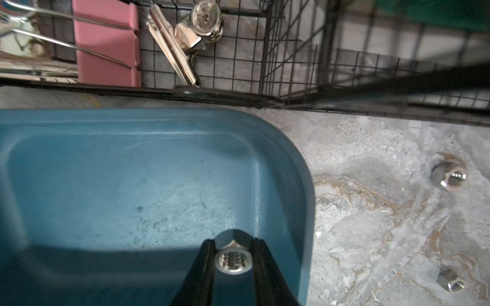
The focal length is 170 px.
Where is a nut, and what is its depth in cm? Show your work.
Location: (233, 262)
Edges: (218, 252), (250, 252)
Size in the image = 250 - 218 = 32 px
Physical size ≈ 1.6 cm
Depth = focal length × physical size / size in the image = 170 × 1.6 / 32 = 8.5 cm
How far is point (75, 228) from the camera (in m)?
0.154
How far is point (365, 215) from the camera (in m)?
0.167
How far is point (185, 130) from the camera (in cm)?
13.6
